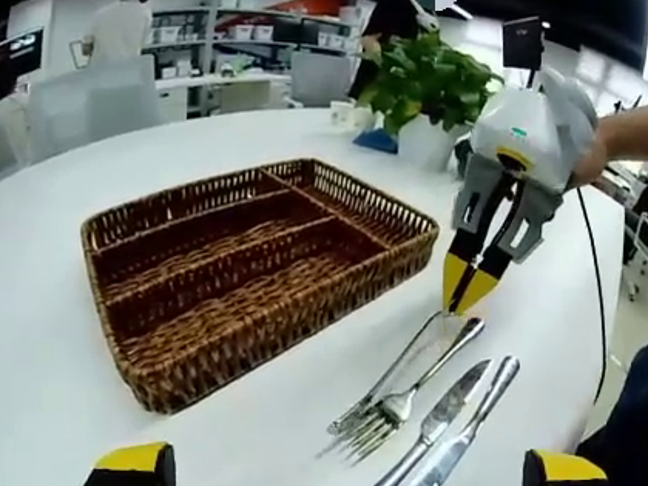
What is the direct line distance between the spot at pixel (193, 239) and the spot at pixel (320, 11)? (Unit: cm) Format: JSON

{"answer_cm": 512}

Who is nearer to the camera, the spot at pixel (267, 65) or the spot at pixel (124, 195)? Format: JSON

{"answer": "spot at pixel (124, 195)"}

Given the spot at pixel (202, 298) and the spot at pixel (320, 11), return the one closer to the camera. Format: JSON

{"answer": "spot at pixel (202, 298)"}

